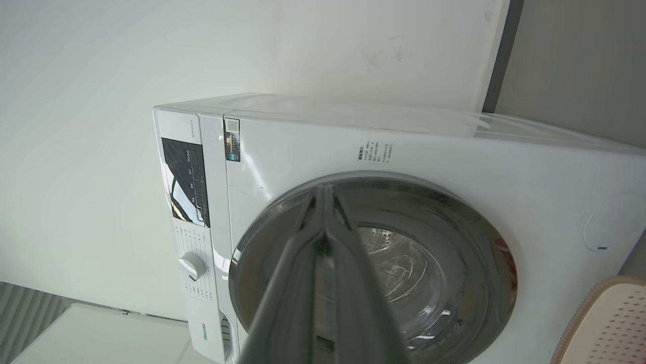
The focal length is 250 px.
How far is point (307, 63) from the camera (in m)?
0.87
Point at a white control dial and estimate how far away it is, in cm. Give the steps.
Position in the image: (192, 264)
Edge pixels: (182, 255), (202, 275)
Span in the image = sqrt((202 - 182)^2 + (275 - 255)^2) = 28 px
Real span: about 5.2 cm
Distance from the camera = focal length * real span / span in the image = 250 * 5.2 / 28 = 46.4 cm
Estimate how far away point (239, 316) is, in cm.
46.8
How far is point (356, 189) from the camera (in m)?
0.34
